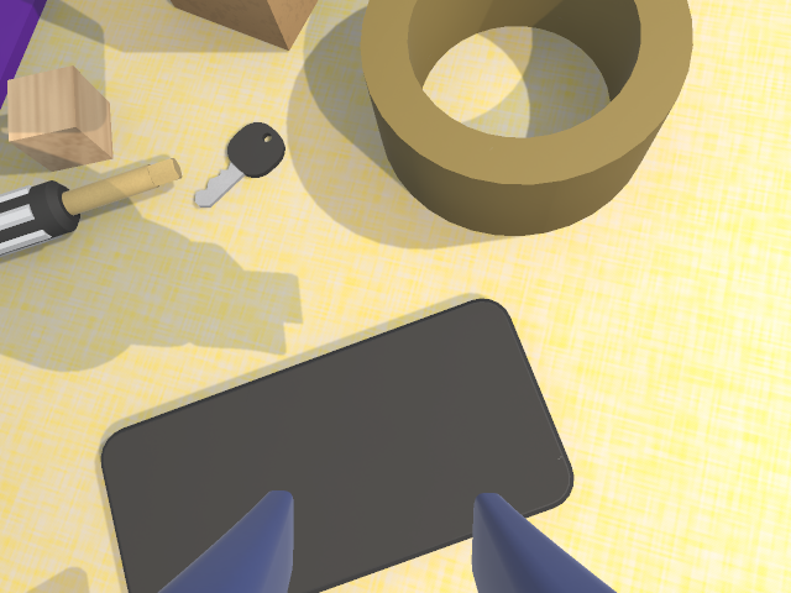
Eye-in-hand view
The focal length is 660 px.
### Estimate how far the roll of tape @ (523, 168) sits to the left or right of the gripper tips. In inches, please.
Right 1.8 inches

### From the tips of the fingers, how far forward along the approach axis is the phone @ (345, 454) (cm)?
10.5 centimeters

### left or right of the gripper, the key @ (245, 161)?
Left

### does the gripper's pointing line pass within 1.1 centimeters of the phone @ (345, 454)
No

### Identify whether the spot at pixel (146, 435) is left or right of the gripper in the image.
Left

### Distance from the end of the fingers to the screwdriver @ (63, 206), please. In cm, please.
20.0 centimeters

